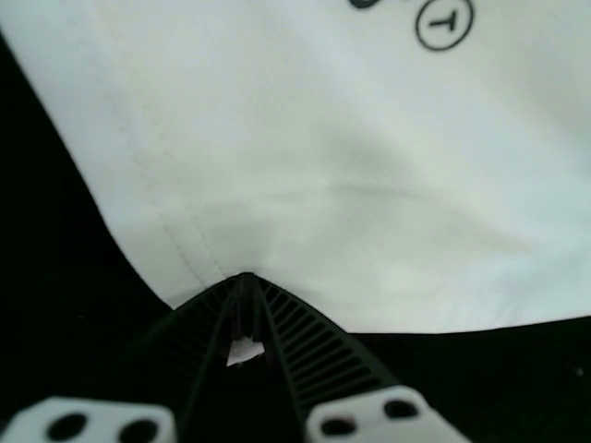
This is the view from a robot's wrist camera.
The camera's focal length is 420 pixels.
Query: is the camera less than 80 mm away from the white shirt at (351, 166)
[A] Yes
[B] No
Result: B
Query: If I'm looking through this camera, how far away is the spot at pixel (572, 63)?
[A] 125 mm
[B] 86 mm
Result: A
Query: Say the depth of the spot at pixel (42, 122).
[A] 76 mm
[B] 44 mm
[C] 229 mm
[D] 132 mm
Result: D
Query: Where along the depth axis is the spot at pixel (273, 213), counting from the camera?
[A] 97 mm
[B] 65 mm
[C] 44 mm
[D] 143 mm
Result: D
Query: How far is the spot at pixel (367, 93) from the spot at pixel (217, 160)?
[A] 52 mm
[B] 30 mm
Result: A
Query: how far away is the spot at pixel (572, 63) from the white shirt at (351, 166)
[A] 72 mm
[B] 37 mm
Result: A
